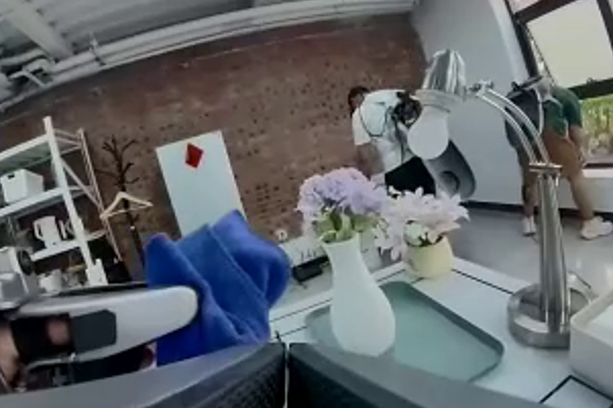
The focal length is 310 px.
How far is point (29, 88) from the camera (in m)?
2.392
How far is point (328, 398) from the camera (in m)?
0.083
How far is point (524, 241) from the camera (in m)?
2.214
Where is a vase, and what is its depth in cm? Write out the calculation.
Location: (363, 319)
Endpoints: (332, 298), (383, 294)
Apparent size = sqrt((383 - 332)^2 + (298 - 294)^2) = 51 px
True size: about 8.0 cm
Distance from the camera = focal length * true size / apparent size = 310 * 8.0 / 51 = 48.6 cm
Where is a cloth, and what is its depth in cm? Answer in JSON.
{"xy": [237, 272], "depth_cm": 20.5}
